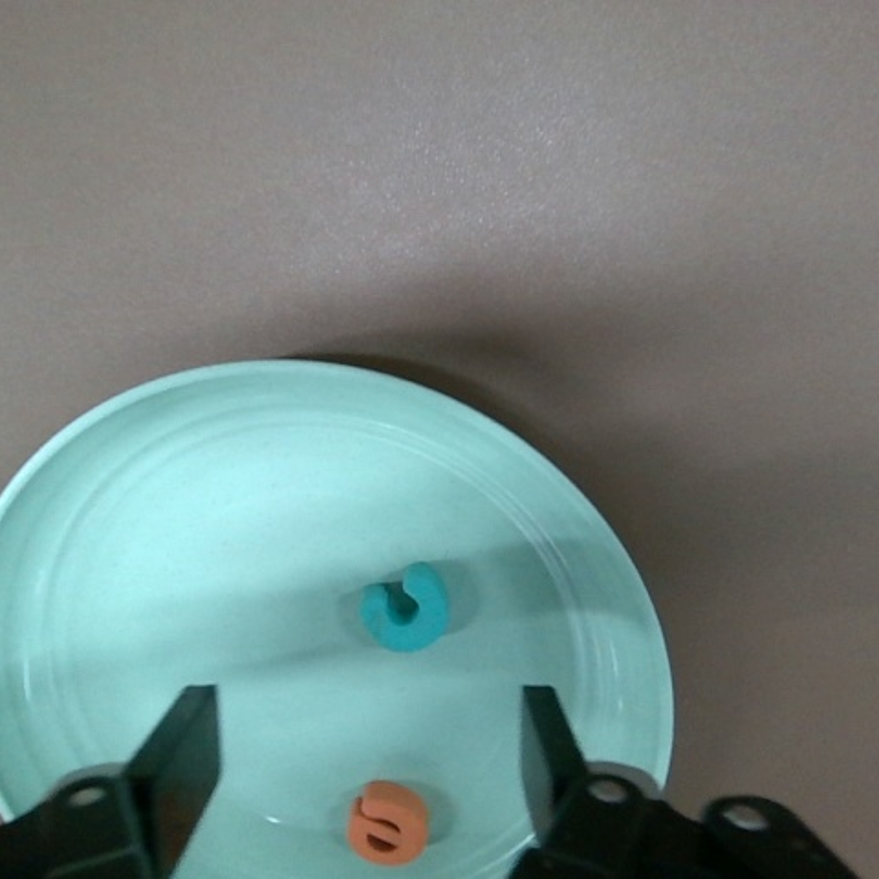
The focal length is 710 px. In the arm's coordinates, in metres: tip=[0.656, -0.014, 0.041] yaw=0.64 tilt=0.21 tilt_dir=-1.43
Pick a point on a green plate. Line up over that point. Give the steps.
Green plate: pixel (61, 550)
Going straight down, the gripper lands at: (389, 636)
Offset right in the image ≈ -0.093 m
Offset up in the image ≈ 0.024 m
Image right, in the arm's axes = (cos(yaw), sin(yaw)) = (cos(0.64), sin(0.64)) = (0.802, 0.597)
Image up, in the arm's axes = (-sin(yaw), cos(yaw)) = (-0.597, 0.802)
Move = offset right · image right + offset up · image up = -0.093 · (0.802, 0.597) + 0.024 · (-0.597, 0.802) = (-0.089, -0.036) m
Goal = tip + move = (0.656, -0.014) + (-0.089, -0.036) = (0.567, -0.050) m
Length of the move = √((-0.089)² + (-0.036)²) = 0.096 m
Lined up before the move (within 0.02 m)? 0.096 ≥ 0.02, so no
